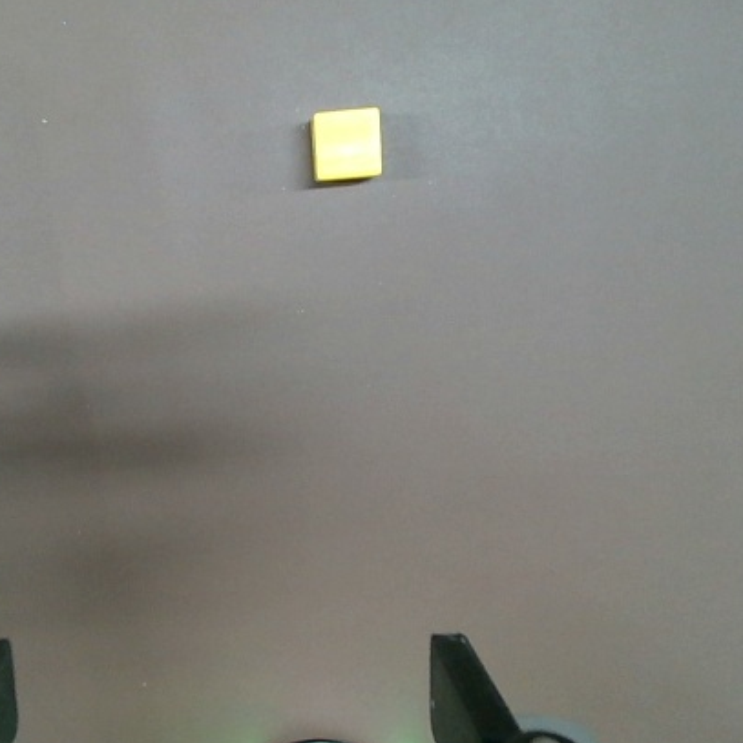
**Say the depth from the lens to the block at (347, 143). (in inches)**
around 21.8 inches

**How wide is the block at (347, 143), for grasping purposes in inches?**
around 2.3 inches

